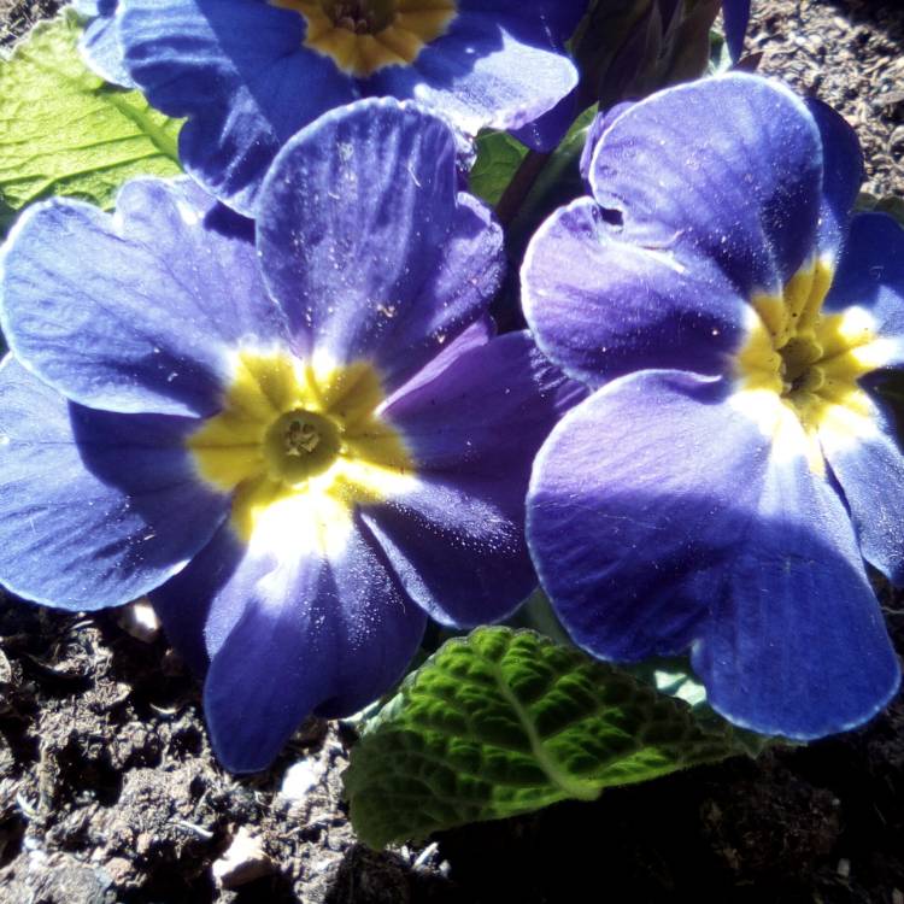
Query: Tell me the distance between the camera and the green leaf located at column 514, row 735. A rough figure will do.
Result: 0.17 m
Query: Tell me the distance between the camera and the small pebble located at column 242, row 862. A rough figure will do.
Result: 0.19 m
Query: Tell me the distance between the camera and the yellow flower center located at column 301, row 450. A rough figure will do.
Result: 0.16 m
Query: Tell me the distance between the camera and the flower petal located at column 470, row 480. A rough figure will do.
Result: 0.15 m
Query: Tell me the distance between the camera and the flower center disc located at column 301, row 446. A rough figure will do.
Result: 0.16 m
Query: Tell me the distance between the camera and the spot at pixel column 897, row 275. A rough figure will do.
Result: 0.17 m
Query: Is the separation between the spot at pixel column 879, row 223 and the camera under 0.08 m?
Result: no
Query: Checking: how far is the spot at pixel column 731, row 340 from my camera right now? A rough figure will do.
Result: 0.15 m
